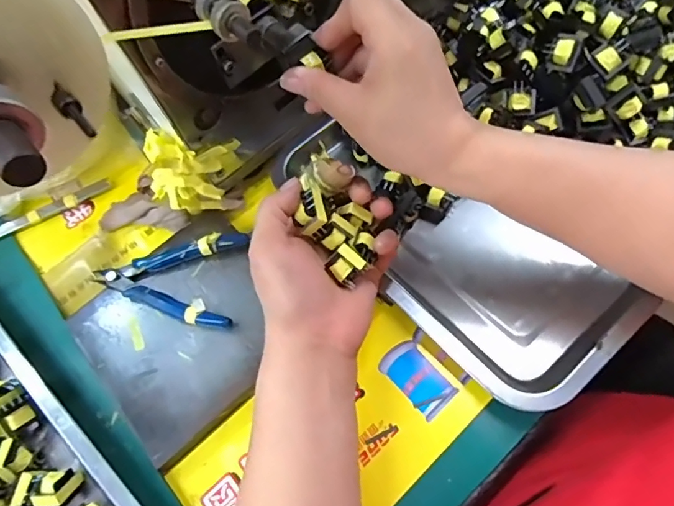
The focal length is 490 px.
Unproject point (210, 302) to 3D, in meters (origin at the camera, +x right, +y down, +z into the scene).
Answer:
(-0.095, 0.037, 0.374)

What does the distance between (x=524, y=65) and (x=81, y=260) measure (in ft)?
1.281

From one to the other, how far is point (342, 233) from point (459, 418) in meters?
0.144

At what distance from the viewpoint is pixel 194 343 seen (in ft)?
1.191

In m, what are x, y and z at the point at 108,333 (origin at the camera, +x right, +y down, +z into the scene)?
(-0.171, 0.060, 0.374)

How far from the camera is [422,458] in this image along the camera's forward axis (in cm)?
31.2

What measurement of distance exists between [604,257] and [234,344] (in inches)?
9.97

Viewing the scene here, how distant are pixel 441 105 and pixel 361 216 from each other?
91mm

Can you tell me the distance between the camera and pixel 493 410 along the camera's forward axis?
12.70 inches

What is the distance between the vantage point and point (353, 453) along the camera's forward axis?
0.930 ft

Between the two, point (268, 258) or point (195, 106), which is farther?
point (195, 106)

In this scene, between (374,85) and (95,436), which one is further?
(95,436)

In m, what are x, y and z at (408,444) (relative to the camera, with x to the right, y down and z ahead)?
(0.047, 0.125, 0.318)

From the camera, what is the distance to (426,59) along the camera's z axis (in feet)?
0.884

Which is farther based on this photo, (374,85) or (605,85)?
(605,85)

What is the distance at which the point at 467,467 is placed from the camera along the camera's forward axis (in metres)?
0.312

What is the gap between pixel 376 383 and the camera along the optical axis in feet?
1.126

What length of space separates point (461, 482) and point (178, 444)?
188 mm

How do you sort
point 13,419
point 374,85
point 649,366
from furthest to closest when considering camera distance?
point 649,366, point 13,419, point 374,85

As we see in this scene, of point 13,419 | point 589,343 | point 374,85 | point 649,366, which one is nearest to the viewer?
point 374,85

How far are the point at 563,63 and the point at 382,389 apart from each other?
0.265 metres

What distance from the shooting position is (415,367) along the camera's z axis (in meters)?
0.343

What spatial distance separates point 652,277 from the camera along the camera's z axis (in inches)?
11.44
